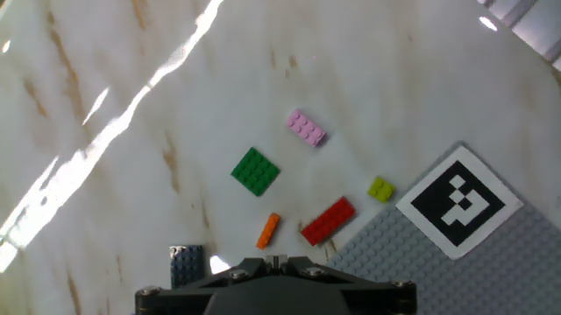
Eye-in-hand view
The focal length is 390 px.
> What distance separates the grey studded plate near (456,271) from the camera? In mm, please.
322 millimetres.
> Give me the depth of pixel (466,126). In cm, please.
31.1 centimetres.
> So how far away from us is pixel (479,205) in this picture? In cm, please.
31.2 centimetres.
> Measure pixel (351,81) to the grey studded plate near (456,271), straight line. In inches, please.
6.9 inches.
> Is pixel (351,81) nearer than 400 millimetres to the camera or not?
Yes.
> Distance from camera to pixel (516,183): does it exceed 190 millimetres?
Yes.
